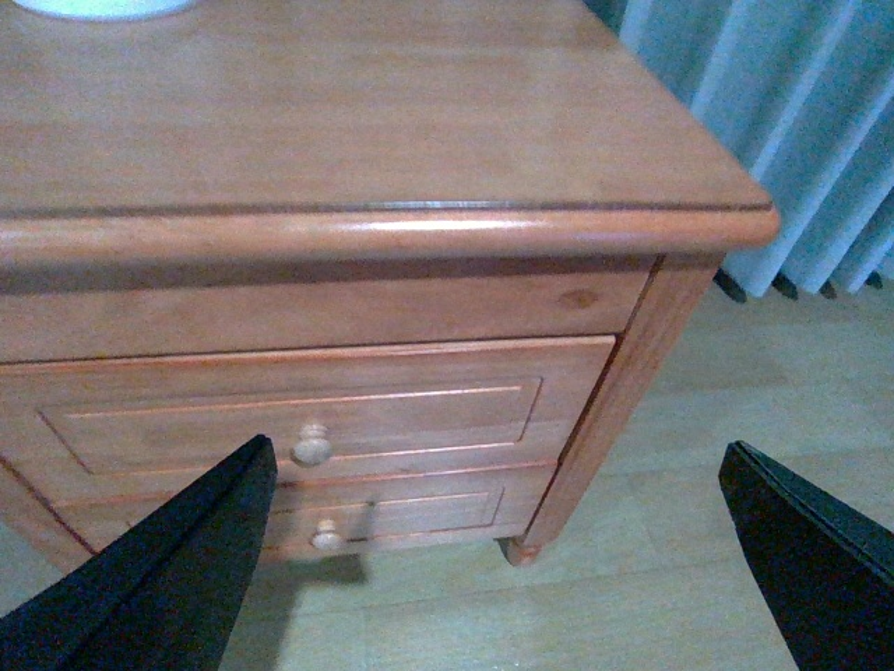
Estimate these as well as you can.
Query: Hit the drawer at x=104, y=429 from its right side, as seen in the image: would it move toward the picture's middle?
[A] yes [B] no
Result: B
Query: In photo terms, if a rope tied to the round knob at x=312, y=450 is pulled leftwards, does the round knob move toward the centre or away from the centre?
[A] toward the centre [B] away from the centre
Result: B
